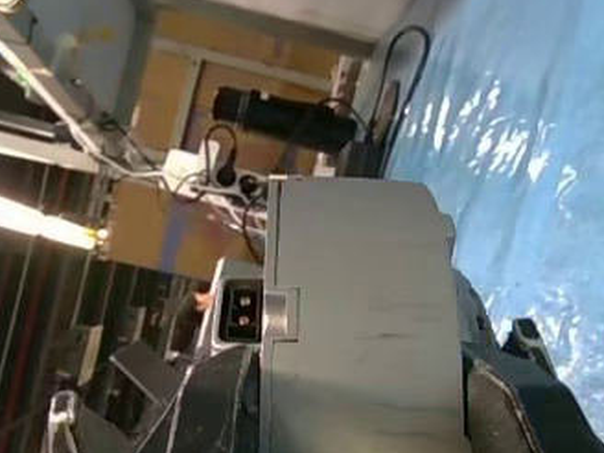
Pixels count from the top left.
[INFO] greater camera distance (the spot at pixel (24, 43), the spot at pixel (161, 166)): The spot at pixel (161, 166).
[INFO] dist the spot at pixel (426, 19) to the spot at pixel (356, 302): 0.915 m.
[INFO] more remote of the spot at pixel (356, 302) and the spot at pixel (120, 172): The spot at pixel (120, 172).
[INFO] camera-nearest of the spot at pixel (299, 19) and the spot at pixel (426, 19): The spot at pixel (426, 19).
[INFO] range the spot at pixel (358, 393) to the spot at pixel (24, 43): 0.652 m.
